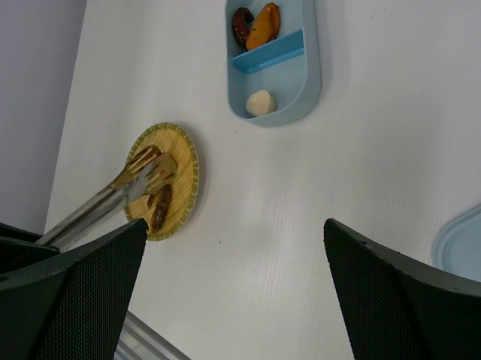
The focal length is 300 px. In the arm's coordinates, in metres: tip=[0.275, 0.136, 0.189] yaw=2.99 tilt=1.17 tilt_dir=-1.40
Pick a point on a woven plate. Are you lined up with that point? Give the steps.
Woven plate: pixel (166, 135)
Spot straight below the gripper: (343, 229)
Offset right in the picture ≈ -0.253 m
Offset up in the picture ≈ 0.144 m
Picture right, in the arm's axes = (cos(yaw), sin(yaw)) = (cos(2.99), sin(2.99)) = (-0.989, 0.151)
Picture up, in the arm's axes = (-sin(yaw), cos(yaw)) = (-0.151, -0.989)
Move = offset right × picture right + offset up × picture up = -0.253 × (-0.989, 0.151) + 0.144 × (-0.151, -0.989) = (0.228, -0.181) m
Goal = tip + move = (0.275, 0.136) + (0.228, -0.181) = (0.503, -0.045) m
Distance to move = √(0.228² + (-0.181)²) = 0.291 m
Lined up (within 0.02 m)? 0.291 ≥ 0.02, so no
